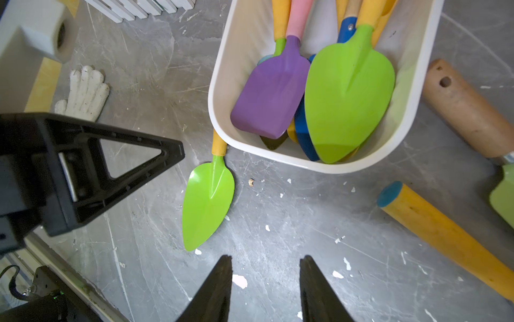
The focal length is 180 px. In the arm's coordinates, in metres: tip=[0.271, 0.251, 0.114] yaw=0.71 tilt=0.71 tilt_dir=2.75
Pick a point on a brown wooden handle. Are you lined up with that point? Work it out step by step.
Brown wooden handle: pixel (459, 104)
Where the gripper would land if it went straight down: (297, 228)
Gap right in the picture ≈ 0.127 m
Gap up in the picture ≈ 0.098 m
Picture right, in the arm's axes = (cos(yaw), sin(yaw)) = (cos(0.71), sin(0.71)) = (0.758, 0.652)
Picture up, in the arm's axes = (-sin(yaw), cos(yaw)) = (-0.652, 0.758)
Move = gap right × picture right + gap up × picture up = 0.127 × (0.758, 0.652) + 0.098 × (-0.652, 0.758) = (0.032, 0.157) m
New position = tip + move = (0.271, 0.251) + (0.032, 0.157) = (0.303, 0.408) m
Distance to move = √(0.032² + 0.157²) = 0.160 m
Lined up (within 0.02 m)? 0.160 ≥ 0.02, so no
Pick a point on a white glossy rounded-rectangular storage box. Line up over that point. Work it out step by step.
White glossy rounded-rectangular storage box: pixel (249, 46)
Where the gripper would land if it went straight down: (297, 228)
Gap right in the picture ≈ -0.042 m
Gap up in the picture ≈ 0.185 m
Picture right, in the arm's axes = (cos(yaw), sin(yaw)) = (cos(0.71), sin(0.71)) = (0.758, 0.652)
Picture up, in the arm's axes = (-sin(yaw), cos(yaw)) = (-0.652, 0.758)
Move = gap right × picture right + gap up × picture up = -0.042 × (0.758, 0.652) + 0.185 × (-0.652, 0.758) = (-0.152, 0.113) m
New position = tip + move = (0.271, 0.251) + (-0.152, 0.113) = (0.119, 0.364) m
Distance to move = √((-0.152)² + 0.113²) = 0.189 m
Lined up before the move (within 0.02 m)? 0.189 ≥ 0.02, so no
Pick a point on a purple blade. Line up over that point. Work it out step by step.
Purple blade: pixel (270, 97)
Where the gripper would land if it went straight down: (297, 228)
Gap right in the picture ≈ -0.019 m
Gap up in the picture ≈ 0.126 m
Picture right, in the arm's axes = (cos(yaw), sin(yaw)) = (cos(0.71), sin(0.71)) = (0.758, 0.652)
Picture up, in the arm's axes = (-sin(yaw), cos(yaw)) = (-0.652, 0.758)
Move = gap right × picture right + gap up × picture up = -0.019 × (0.758, 0.652) + 0.126 × (-0.652, 0.758) = (-0.097, 0.083) m
New position = tip + move = (0.271, 0.251) + (-0.097, 0.083) = (0.174, 0.334) m
Distance to move = √((-0.097)² + 0.083²) = 0.128 m
Lined up before the move (within 0.02 m)? 0.128 ≥ 0.02, so no
